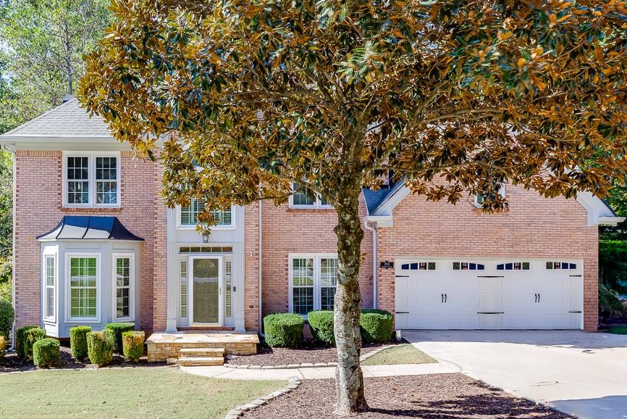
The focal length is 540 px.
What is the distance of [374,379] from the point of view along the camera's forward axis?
10.1 meters

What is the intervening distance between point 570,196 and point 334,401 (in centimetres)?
468

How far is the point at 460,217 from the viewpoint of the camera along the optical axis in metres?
15.8

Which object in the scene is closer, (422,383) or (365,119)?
(365,119)

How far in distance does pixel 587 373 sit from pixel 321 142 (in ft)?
22.0

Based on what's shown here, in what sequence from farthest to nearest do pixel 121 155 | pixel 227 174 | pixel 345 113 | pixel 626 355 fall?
pixel 121 155 → pixel 626 355 → pixel 227 174 → pixel 345 113

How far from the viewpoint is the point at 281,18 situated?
604cm

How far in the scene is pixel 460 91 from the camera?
19.5 feet

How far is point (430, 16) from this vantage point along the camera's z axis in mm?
5828

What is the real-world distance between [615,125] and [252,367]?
27.8 ft

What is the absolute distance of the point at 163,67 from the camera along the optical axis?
257 inches

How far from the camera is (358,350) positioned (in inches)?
305

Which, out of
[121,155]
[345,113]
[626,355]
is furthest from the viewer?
[121,155]

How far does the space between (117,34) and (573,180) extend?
6475 mm

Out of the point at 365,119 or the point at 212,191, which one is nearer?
the point at 365,119

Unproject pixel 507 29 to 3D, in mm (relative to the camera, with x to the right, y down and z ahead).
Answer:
(1890, -1749, 5378)

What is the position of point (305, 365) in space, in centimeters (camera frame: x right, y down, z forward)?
(-18, 338, 1171)

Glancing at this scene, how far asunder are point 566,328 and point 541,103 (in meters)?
11.4

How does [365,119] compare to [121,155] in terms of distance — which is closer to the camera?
[365,119]

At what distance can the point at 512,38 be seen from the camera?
5195 millimetres

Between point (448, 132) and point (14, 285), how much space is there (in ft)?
41.6

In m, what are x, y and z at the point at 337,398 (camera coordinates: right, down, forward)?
(0.34, 2.68, 7.68)

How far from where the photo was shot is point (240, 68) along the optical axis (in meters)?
6.70
